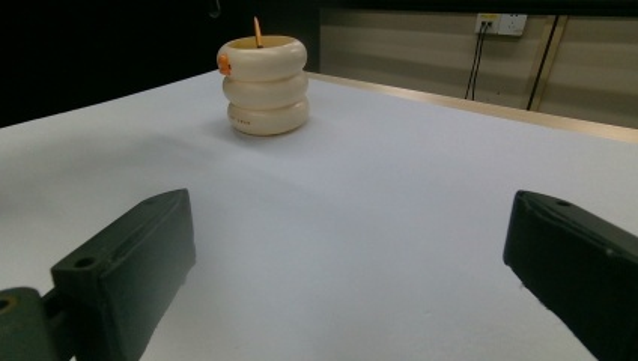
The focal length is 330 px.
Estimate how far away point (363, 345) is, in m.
0.171
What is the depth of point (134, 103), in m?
0.523
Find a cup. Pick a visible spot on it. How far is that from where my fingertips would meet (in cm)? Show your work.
Where the fingertips would meet: at (344, 199), depth ≈ 11.2 cm
Cup: at (264, 86), depth ≈ 35.5 cm
Forward = object depth - fingertip depth = 35.5 - 11.2 = 24.3 cm
Right of the fingertips ≈ -6.8 cm
Down from the fingertips ≈ -10.8 cm
Distance = √(forward² + right² + down²) = √(24.3² + (-6.8)² + (-10.8)²) = 27.4 cm
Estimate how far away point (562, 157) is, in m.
0.321
